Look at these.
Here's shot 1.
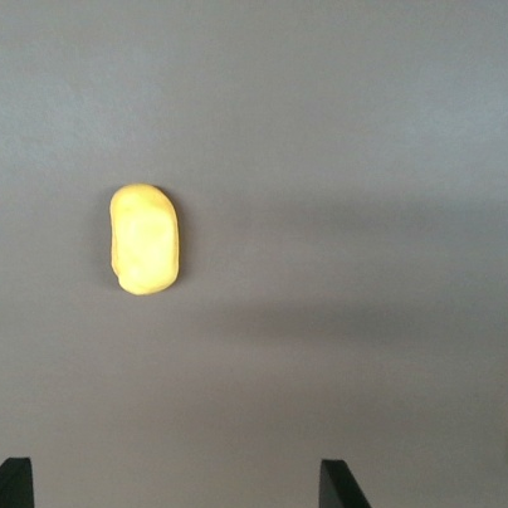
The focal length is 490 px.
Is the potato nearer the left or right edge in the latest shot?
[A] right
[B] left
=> B
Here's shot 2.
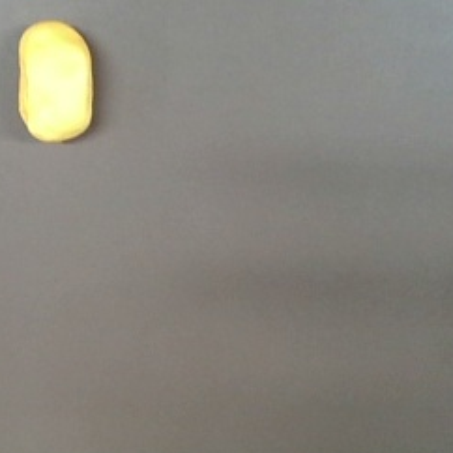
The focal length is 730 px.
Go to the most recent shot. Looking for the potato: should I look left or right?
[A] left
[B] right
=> A
